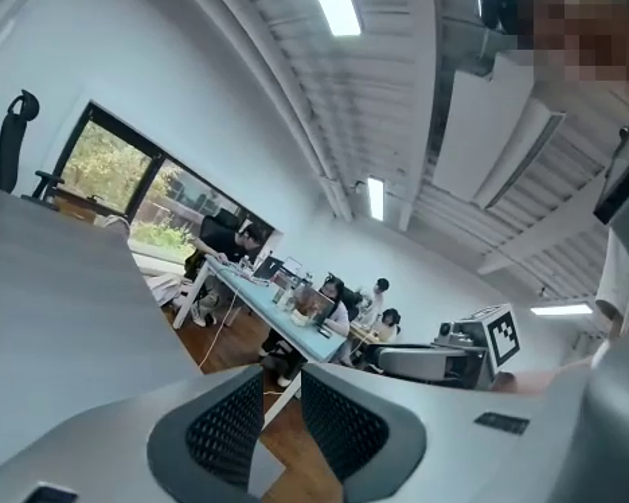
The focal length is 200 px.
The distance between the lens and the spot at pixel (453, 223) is 273 cm.
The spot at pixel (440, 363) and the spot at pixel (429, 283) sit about 422 cm from each other.
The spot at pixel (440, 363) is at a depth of 17 cm.
